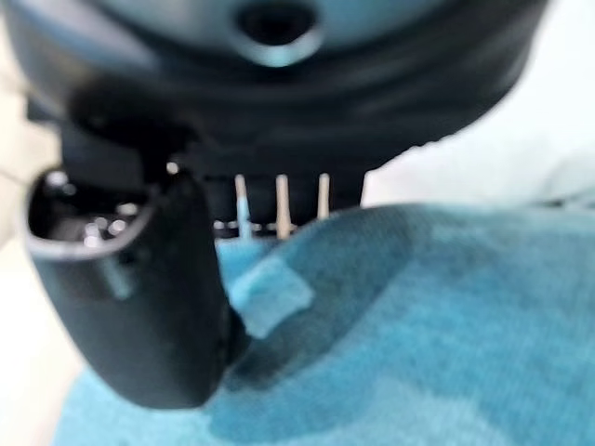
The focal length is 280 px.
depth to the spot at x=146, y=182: 6.1 cm
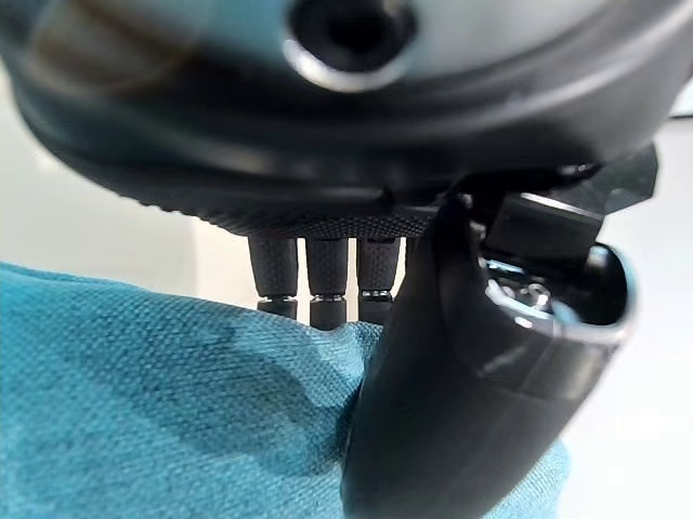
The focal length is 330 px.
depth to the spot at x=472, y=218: 6.5 cm
